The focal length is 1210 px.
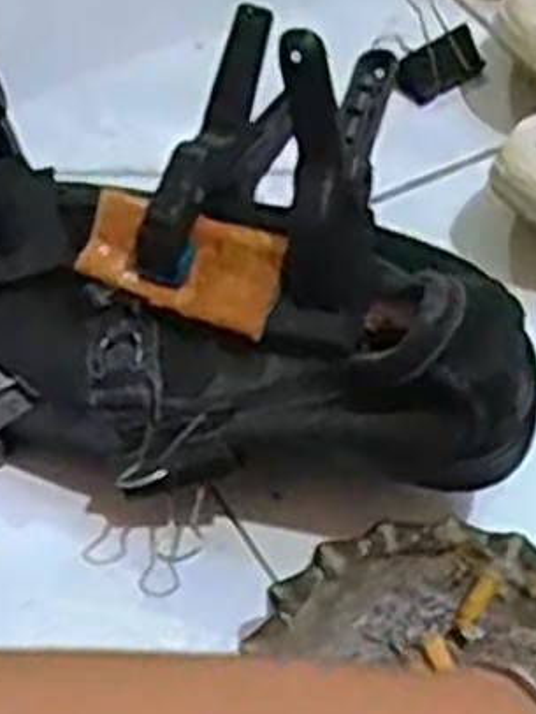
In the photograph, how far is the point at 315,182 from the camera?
0.47 m

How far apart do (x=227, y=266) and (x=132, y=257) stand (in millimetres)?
41

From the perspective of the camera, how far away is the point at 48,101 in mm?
651

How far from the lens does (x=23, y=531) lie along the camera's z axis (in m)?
0.50

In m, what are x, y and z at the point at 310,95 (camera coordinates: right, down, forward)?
(0.016, -0.095, 0.451)

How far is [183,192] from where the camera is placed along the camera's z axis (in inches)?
19.61

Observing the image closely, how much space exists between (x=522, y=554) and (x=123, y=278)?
0.20 metres

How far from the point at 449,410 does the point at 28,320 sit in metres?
0.19

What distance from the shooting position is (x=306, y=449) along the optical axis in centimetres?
45.0

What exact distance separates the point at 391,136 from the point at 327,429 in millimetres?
245

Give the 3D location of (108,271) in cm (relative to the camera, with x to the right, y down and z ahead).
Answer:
(-6.7, -3.5, 51.4)

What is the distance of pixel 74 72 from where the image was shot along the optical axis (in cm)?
67.3

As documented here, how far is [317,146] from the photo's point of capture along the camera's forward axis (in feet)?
1.52

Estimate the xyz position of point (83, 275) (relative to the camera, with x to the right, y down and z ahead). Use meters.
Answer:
(-0.078, -0.034, 0.518)

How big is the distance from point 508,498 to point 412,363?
11.3 centimetres

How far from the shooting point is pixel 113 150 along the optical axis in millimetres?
652

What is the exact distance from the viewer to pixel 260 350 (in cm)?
49.5

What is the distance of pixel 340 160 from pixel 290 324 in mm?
68
